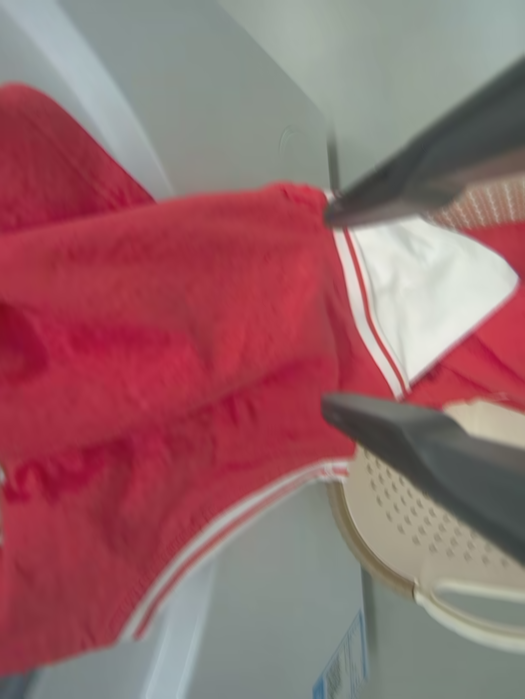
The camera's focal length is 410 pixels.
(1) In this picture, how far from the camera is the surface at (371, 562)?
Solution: roughly 11.3 inches
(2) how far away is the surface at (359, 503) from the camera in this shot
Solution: roughly 12.3 inches
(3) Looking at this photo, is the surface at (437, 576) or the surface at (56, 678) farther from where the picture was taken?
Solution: the surface at (437, 576)
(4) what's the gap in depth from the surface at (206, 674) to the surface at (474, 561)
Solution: roughly 1.7 inches
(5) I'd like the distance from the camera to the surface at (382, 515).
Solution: roughly 12.6 inches
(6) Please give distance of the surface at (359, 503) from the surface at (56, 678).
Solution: roughly 7.9 inches
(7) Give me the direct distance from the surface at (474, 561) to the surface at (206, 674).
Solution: roughly 7.3 inches
